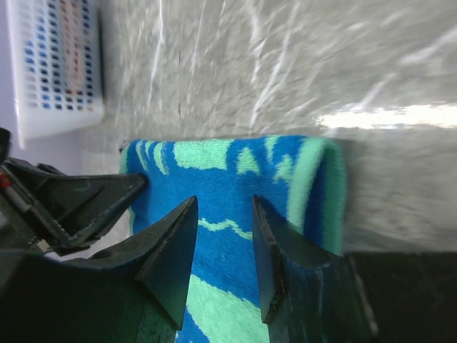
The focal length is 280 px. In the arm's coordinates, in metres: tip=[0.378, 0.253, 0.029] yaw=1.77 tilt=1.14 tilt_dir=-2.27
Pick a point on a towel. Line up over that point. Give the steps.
Towel: at (297, 171)
Going straight down, the gripper lands at: (243, 202)
Error right in the picture ≈ 0.043 m
Error up in the picture ≈ 0.020 m
Picture right, in the arm's axes = (cos(yaw), sin(yaw)) = (cos(1.77), sin(1.77)) = (-0.198, 0.980)
Picture up, in the arm's axes = (-sin(yaw), cos(yaw)) = (-0.980, -0.198)
Move = error right · picture right + error up · picture up = 0.043 · (-0.198, 0.980) + 0.020 · (-0.980, -0.198) = (-0.028, 0.038) m
Goal = tip + move = (0.378, 0.253) + (-0.028, 0.038) = (0.350, 0.291) m
Distance to move = √((-0.028)² + 0.038²) = 0.047 m
Lined up before the move (within 0.02 m)? 0.047 ≥ 0.02, so no
